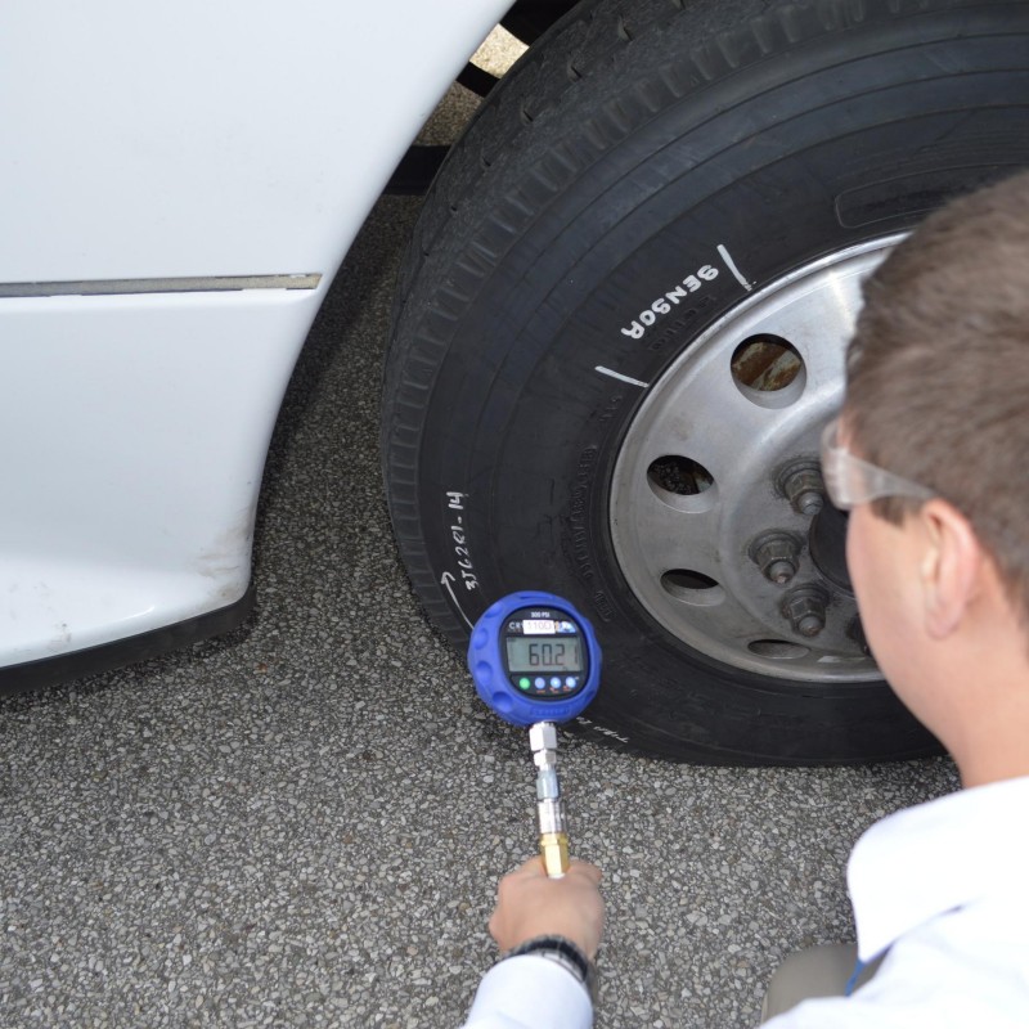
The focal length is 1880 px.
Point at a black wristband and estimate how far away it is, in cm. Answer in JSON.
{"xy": [561, 958], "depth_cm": 148.2}
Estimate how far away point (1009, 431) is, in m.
1.266
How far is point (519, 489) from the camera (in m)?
1.867
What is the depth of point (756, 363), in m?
1.849
